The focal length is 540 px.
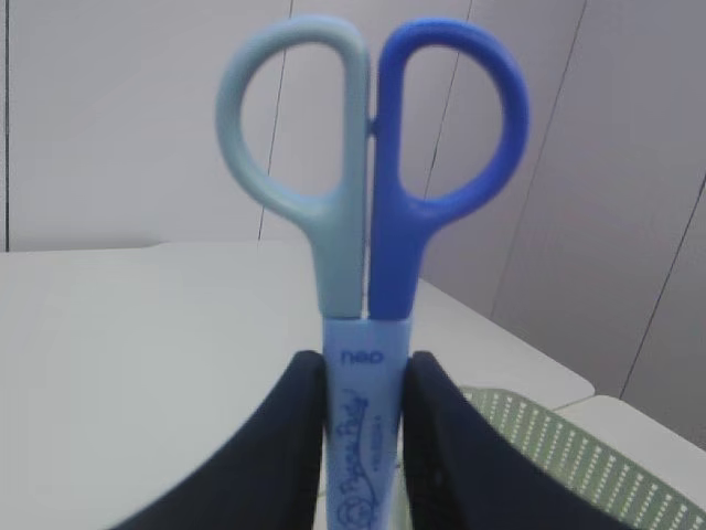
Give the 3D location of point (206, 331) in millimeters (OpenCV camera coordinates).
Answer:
(-180, 104, 671)

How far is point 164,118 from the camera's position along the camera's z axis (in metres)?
0.848

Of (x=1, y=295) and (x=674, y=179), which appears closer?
(x=1, y=295)

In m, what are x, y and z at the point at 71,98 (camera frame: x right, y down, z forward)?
(-0.397, -0.209, 0.771)

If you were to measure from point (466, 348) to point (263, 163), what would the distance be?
0.476 metres

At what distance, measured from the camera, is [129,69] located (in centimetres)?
79.6

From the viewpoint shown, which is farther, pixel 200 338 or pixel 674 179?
pixel 674 179

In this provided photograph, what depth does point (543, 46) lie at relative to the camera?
119.0 centimetres

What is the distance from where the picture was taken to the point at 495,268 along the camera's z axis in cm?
140.2

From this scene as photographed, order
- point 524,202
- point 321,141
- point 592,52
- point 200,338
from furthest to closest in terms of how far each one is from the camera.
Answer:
1. point 524,202
2. point 592,52
3. point 321,141
4. point 200,338

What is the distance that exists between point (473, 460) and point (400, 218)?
0.044 m

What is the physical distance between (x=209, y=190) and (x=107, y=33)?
0.910 feet

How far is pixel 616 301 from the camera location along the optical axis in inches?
45.58

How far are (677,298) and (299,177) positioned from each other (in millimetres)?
754

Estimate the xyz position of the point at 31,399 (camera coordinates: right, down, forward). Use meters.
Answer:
(-0.294, 0.139, 0.501)

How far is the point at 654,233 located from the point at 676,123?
21.4cm

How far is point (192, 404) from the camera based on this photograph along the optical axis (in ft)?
1.754

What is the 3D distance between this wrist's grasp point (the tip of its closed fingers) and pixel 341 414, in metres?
0.010

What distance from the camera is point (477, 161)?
122.7cm

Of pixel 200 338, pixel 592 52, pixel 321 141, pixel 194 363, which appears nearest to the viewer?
pixel 194 363

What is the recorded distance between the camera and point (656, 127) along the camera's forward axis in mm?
1078

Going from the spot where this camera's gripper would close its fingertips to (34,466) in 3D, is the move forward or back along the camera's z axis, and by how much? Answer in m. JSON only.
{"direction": "forward", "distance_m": 0.309}

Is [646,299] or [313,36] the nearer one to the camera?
[313,36]

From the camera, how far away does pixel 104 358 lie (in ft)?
1.904

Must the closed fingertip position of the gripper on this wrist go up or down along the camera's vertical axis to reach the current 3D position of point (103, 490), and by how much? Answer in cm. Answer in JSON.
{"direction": "down", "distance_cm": 15.5}

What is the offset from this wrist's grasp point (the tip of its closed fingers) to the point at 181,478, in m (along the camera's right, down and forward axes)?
(-0.142, 0.157, 0.325)

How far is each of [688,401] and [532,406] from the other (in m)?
0.741
